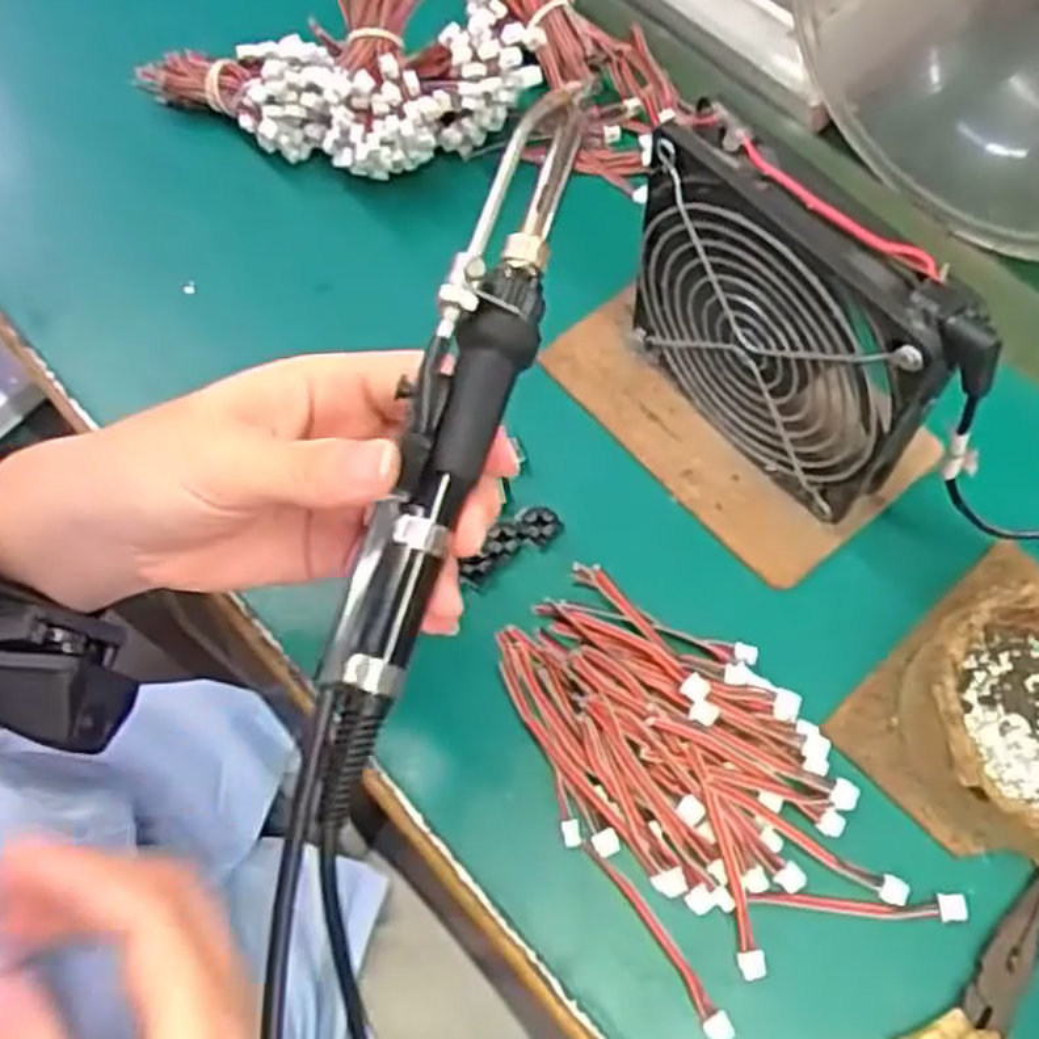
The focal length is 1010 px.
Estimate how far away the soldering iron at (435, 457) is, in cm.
26.1
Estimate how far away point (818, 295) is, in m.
0.345
